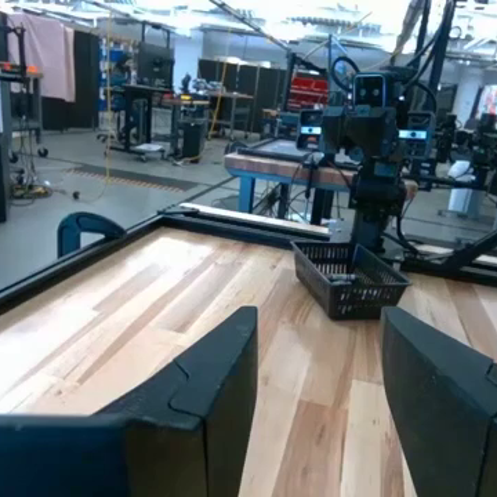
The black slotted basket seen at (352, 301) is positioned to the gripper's right.
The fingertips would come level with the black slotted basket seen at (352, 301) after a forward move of 39.4 cm.
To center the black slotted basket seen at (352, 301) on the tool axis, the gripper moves 7.3 cm to the right and 18.6 cm down.
